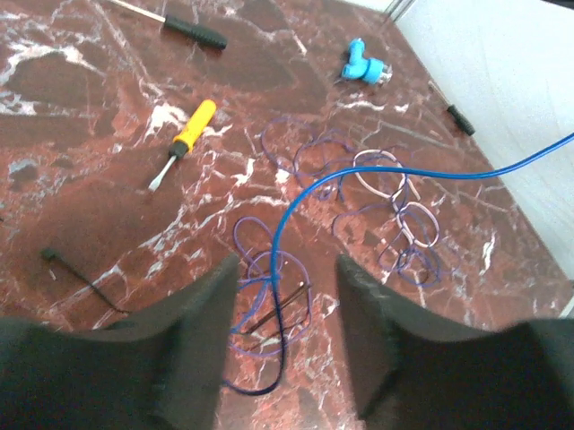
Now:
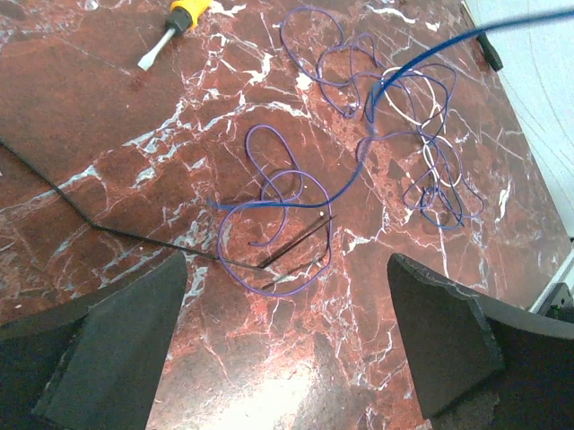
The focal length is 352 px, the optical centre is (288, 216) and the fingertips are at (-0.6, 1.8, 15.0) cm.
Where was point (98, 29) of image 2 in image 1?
[121, 164]
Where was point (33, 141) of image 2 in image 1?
[76, 251]
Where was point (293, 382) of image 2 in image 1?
out of view
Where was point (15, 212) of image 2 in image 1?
[63, 304]
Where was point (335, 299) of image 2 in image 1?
[317, 357]
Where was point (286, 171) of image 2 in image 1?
[268, 252]
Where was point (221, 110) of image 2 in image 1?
[214, 209]
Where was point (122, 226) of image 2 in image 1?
[138, 308]
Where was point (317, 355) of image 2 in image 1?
[301, 407]
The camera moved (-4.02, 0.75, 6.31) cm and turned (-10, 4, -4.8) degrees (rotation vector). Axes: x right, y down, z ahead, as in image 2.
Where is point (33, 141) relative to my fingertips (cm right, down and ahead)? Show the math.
Same point in image 1: (76, 251)
Lens distortion: small, but the parallax is too slight for a reliable depth
Estimated depth ≈ 17.4 cm
Right of the camera ≈ -12.8 cm
Down from the camera ≈ -3.8 cm
From the fingertips = (right, down, depth) - fingertips = (-12.8, -3.8, 17.4) - (-0.6, 1.8, 15.0) = (-12.2, -5.6, 2.4) cm
Between the fingers? no
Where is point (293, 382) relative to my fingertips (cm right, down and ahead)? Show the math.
Same point in image 1: out of view, so can't triangulate
Estimated depth ≈ 22.3 cm
Right of the camera = (x - centre x) × depth / focal length = (293 - 288) × 22.3 / 352 = 0.3 cm
Down from the camera = (y - centre y) × depth / focal length = (382 - 216) × 22.3 / 352 = 10.5 cm
From the fingertips = (right, down, depth) - fingertips = (0.3, 10.5, 22.3) - (-0.6, 1.8, 15.0) = (0.9, 8.7, 7.3) cm
Between the fingers? no
